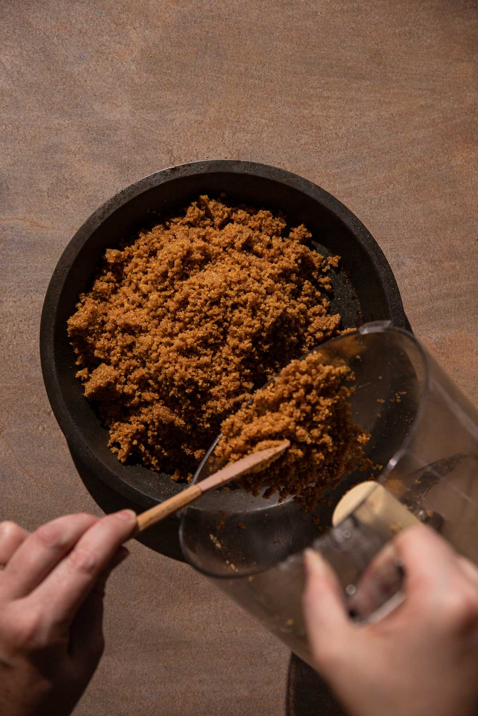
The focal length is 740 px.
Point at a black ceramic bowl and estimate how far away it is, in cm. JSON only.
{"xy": [166, 197], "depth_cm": 50.6}
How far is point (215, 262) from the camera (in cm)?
48.9
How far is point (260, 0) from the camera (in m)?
0.56
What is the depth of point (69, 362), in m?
0.50
